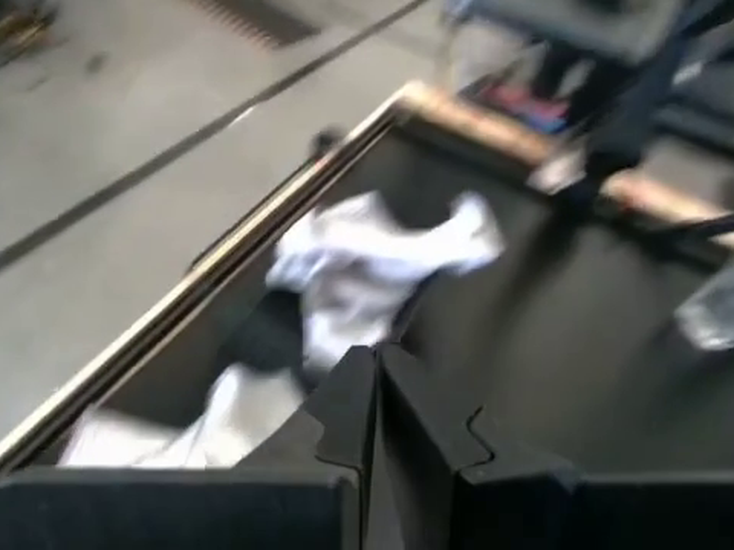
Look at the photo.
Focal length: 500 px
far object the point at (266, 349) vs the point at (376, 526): The point at (266, 349)
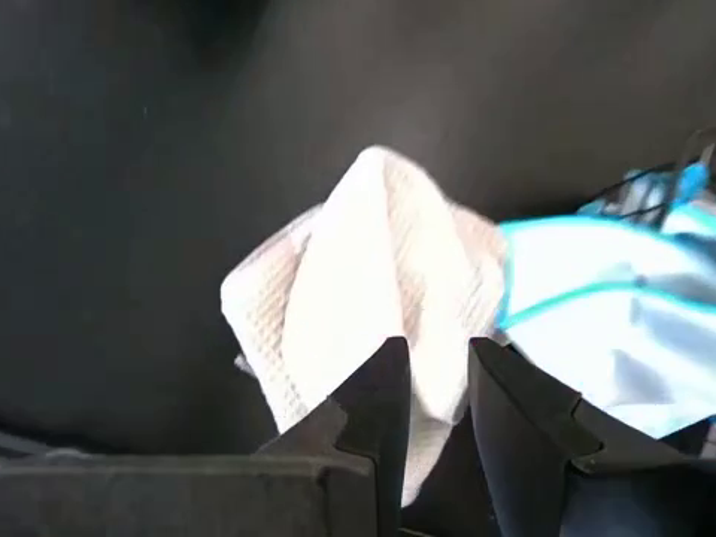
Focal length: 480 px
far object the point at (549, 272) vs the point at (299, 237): The point at (299, 237)
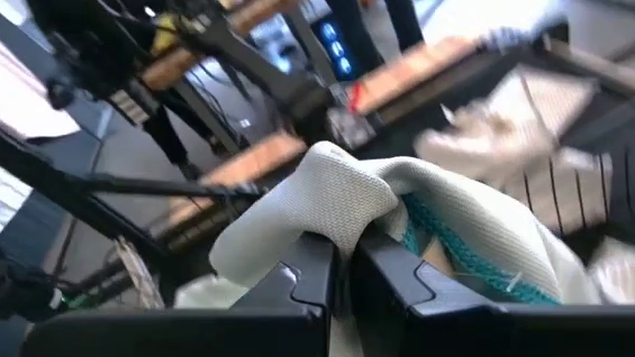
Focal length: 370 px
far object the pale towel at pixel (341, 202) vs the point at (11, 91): The point at (11, 91)
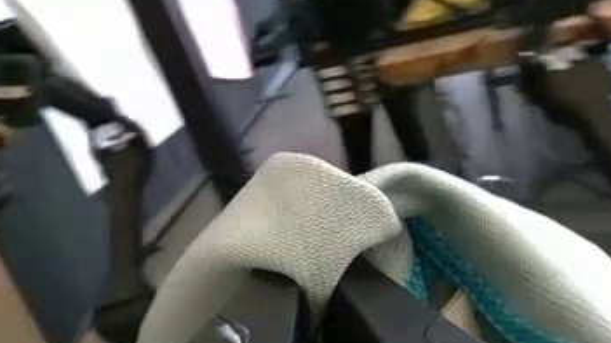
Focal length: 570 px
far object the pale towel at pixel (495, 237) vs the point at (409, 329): The pale towel at pixel (495, 237)
